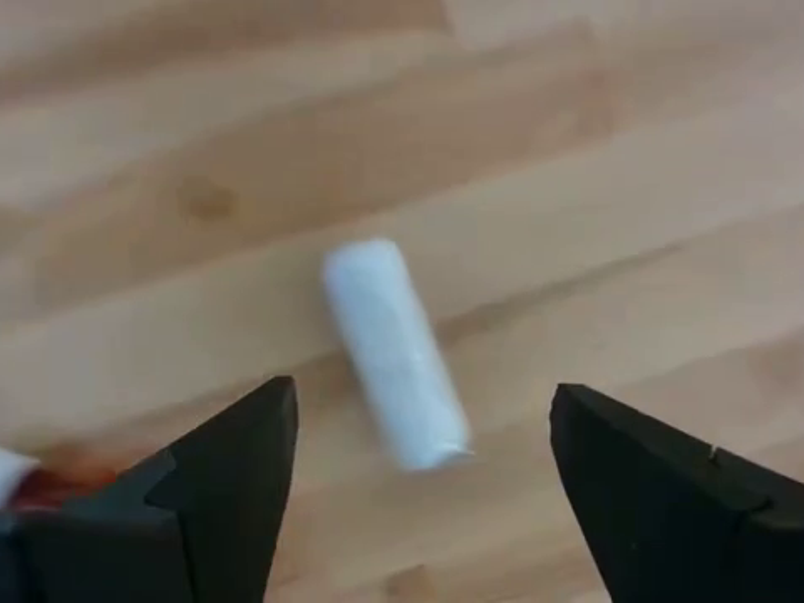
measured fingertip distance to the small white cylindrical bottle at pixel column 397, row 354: 8cm.
